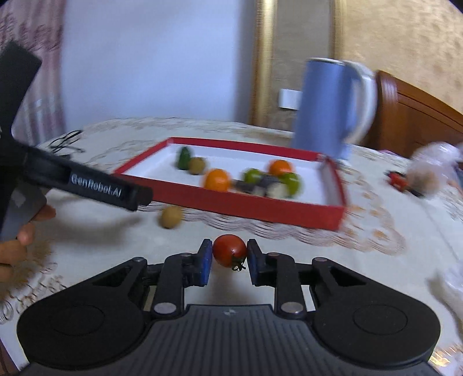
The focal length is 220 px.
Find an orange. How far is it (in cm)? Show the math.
Pixel: (217, 179)
Edges: (205, 177), (230, 182)
Size in the image = sqrt((230 - 205)**2 + (182 - 177)**2) = 25 px
True size ~ 3.1 cm
Distance = focal length * true size / size in the image = 220 * 3.1 / 25 = 27.3 cm
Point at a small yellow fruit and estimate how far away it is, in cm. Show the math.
Pixel: (171, 217)
Edges: (160, 217), (183, 217)
Size in the image = 183 - 160 = 23 px
True size ~ 2.5 cm
Distance = focal length * true size / size in the image = 220 * 2.5 / 23 = 23.9 cm
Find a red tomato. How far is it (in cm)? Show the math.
Pixel: (229, 248)
Edges: (227, 267), (232, 234)
Size in the image = sqrt((232 - 227)**2 + (267 - 234)**2) = 33 px
True size ~ 2.1 cm
Distance = focal length * true size / size in the image = 220 * 2.1 / 33 = 14.0 cm
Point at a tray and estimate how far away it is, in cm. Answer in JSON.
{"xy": [320, 205], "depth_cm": 22.1}
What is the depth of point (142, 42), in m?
0.871
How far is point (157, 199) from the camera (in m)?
0.273
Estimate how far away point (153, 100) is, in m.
1.022
